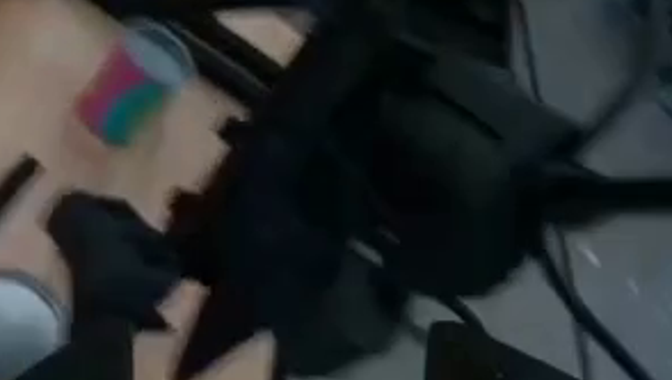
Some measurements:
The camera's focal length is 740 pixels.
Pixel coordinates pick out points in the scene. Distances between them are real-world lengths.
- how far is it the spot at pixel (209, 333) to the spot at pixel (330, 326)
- 110 mm.
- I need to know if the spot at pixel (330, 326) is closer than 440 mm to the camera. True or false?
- True.
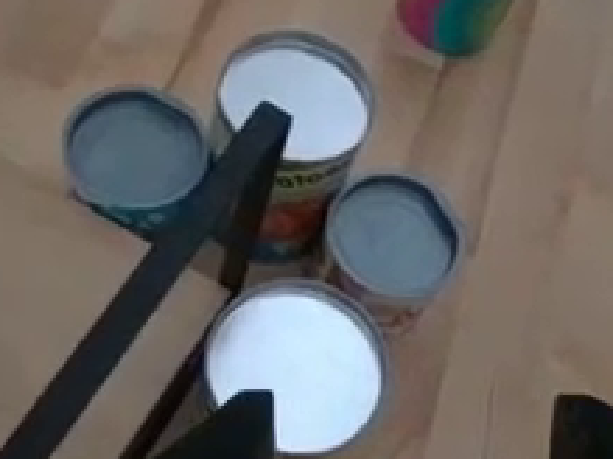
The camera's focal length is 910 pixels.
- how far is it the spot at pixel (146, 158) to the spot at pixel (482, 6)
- 216 mm.
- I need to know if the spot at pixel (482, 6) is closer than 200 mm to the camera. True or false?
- False.
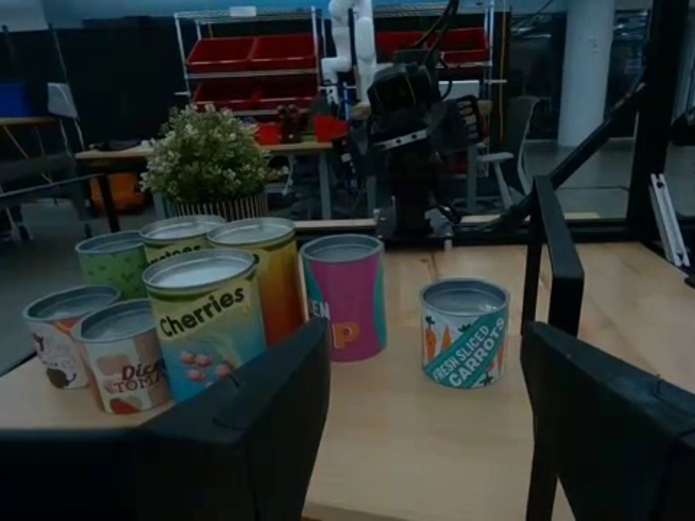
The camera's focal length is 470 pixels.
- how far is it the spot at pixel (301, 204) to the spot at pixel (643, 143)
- 3017 mm.
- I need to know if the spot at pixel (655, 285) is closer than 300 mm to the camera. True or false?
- False.
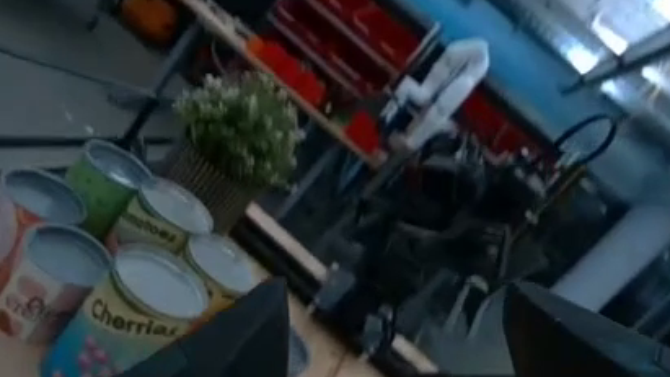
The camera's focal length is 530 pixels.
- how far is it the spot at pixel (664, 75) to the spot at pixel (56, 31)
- 4468 mm.
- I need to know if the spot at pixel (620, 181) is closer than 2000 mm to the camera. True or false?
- False.
